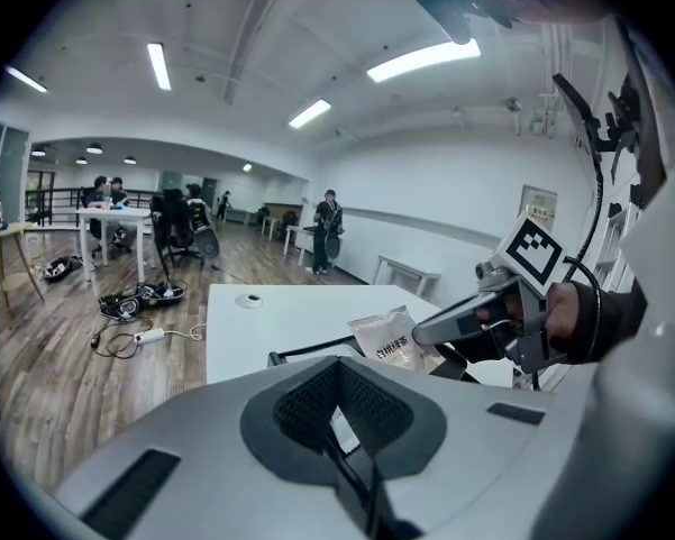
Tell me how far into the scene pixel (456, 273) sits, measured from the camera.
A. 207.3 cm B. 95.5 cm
A
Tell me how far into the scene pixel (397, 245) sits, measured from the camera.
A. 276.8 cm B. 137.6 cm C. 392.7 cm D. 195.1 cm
A
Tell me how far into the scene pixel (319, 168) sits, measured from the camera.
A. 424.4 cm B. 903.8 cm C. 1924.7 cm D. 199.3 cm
A
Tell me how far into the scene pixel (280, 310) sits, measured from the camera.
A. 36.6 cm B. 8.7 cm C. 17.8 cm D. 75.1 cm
A
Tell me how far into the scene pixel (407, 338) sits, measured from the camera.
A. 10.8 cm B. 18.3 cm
B
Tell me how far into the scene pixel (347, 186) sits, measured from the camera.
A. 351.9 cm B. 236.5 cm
A
